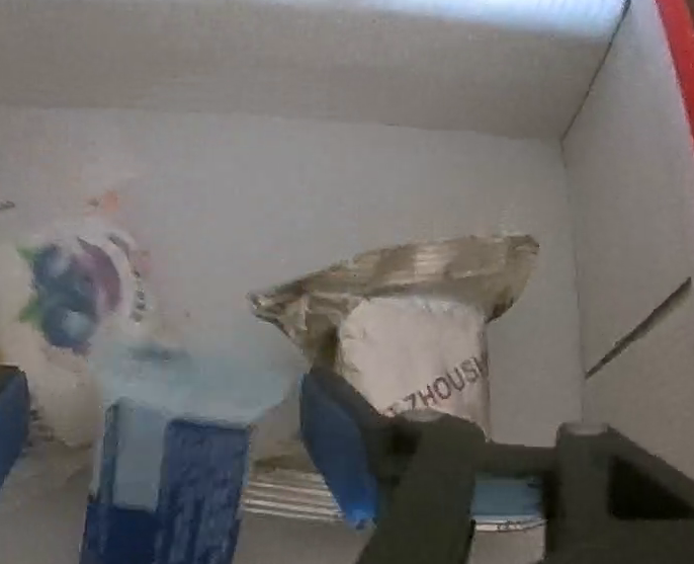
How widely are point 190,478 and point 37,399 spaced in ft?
0.262

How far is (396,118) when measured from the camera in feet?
0.967

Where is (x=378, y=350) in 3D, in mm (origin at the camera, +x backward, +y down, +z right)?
(-210, 19, 9)

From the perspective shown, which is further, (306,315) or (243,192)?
(243,192)

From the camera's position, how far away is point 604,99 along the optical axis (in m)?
0.258

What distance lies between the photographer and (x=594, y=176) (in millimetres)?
265

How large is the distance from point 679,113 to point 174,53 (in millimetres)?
175

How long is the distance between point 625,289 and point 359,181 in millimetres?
110

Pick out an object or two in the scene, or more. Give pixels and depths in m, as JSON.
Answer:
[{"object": "box", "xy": [244, 1], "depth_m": 0.240}, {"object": "silver pouch", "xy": [417, 325], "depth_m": 0.217}, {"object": "blueberry pouch", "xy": [74, 300], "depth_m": 0.208}, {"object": "blue packet", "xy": [170, 492], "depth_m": 0.141}]

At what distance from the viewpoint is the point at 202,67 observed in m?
0.269

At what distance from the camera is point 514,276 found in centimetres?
24.1

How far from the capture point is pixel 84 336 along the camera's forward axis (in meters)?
0.204

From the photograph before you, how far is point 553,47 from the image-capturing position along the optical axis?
25.5 cm

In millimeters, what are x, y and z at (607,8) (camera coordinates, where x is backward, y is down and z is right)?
(-236, -88, 93)

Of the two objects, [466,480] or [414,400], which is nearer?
[466,480]

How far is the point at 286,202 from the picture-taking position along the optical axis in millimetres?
281

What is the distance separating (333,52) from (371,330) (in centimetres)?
10.7

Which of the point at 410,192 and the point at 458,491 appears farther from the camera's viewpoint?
the point at 410,192
